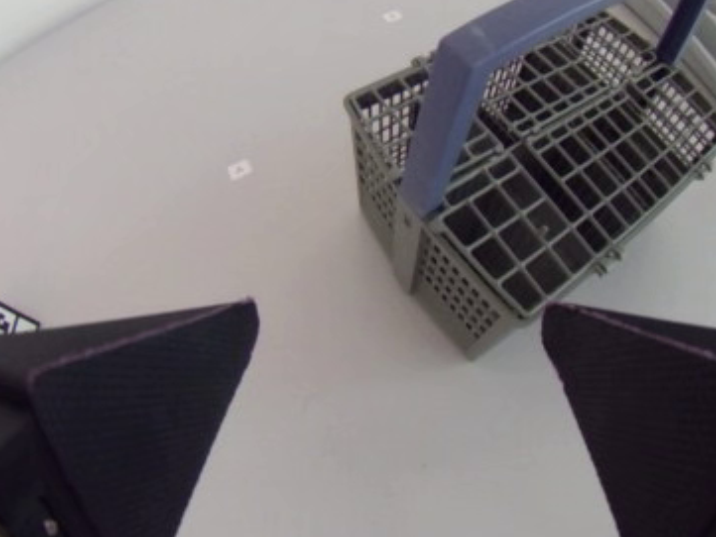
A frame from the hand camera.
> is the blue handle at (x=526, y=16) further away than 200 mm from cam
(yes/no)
no
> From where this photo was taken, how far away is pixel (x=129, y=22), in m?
~0.437 m
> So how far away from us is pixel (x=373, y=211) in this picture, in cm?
~29.2 cm
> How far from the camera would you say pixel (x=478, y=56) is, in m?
~0.122 m
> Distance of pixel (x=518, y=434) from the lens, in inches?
~10.7 in
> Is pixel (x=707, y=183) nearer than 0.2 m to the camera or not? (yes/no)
no
